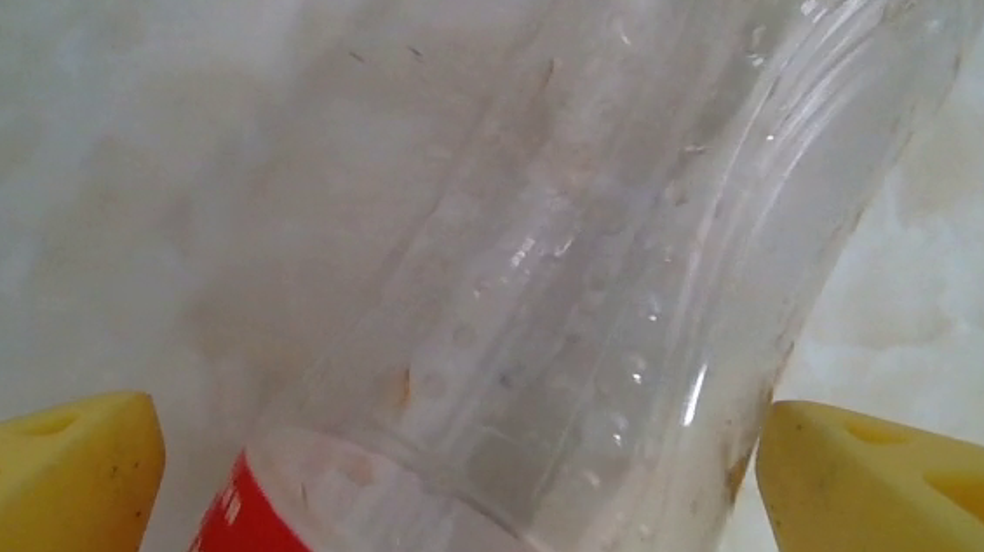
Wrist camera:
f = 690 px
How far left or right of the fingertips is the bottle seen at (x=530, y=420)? About 0.012 m right, I think.
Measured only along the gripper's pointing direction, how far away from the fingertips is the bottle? Something like 0.020 m.
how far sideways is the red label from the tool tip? Close to 0.025 m left.
